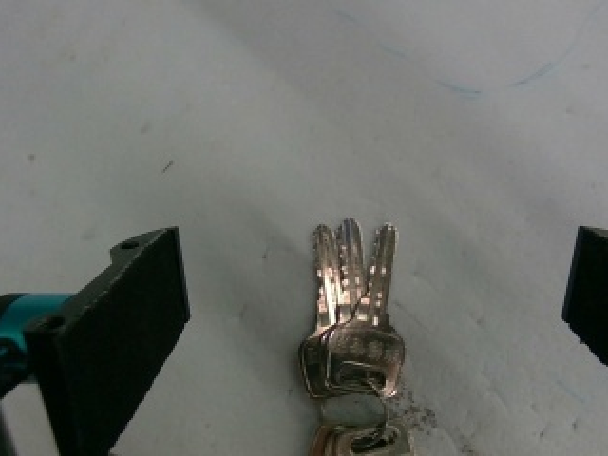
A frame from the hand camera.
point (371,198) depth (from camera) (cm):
13.0
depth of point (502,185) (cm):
12.8
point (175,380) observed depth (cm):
12.9
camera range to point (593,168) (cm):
12.6
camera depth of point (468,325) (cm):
12.5
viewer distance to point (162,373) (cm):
12.9
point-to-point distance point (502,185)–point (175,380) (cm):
11.9
